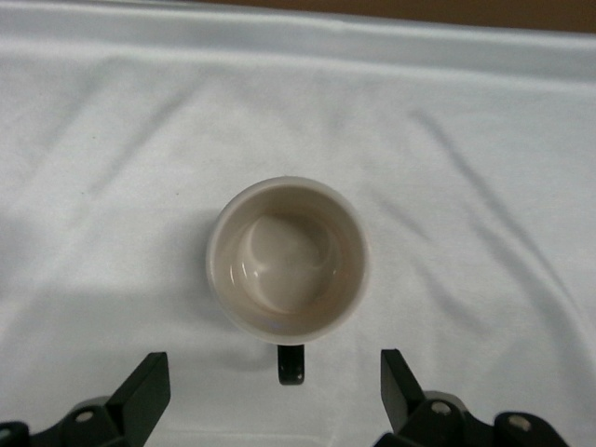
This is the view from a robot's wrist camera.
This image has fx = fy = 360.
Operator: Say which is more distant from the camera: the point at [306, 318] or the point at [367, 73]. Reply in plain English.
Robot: The farther one is the point at [367, 73].
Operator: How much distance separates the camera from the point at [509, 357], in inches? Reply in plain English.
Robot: Looks like 10.6 inches.
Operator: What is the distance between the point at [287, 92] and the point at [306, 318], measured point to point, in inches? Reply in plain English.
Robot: Around 7.1 inches, point to point.
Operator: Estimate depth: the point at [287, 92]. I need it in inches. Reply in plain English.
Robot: Roughly 11.6 inches.
